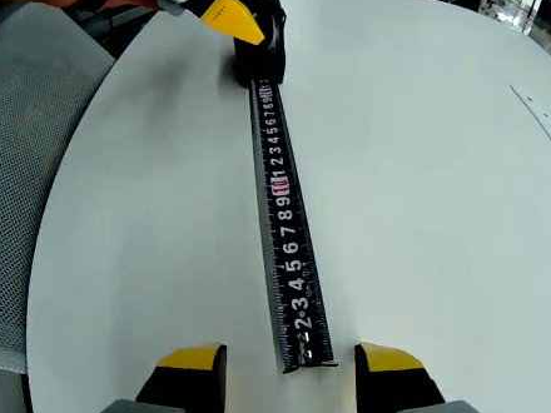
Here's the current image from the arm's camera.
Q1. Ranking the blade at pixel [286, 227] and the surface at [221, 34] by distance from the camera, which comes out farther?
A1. The surface at [221, 34]

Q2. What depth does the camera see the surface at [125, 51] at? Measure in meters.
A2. 0.337 m

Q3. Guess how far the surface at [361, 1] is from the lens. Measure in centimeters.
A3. 37.7 cm

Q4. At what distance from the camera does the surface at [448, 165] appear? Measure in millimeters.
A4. 174 mm

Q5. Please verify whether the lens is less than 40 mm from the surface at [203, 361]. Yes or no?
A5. No

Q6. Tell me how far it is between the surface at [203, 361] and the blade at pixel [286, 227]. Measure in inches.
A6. 3.2 in

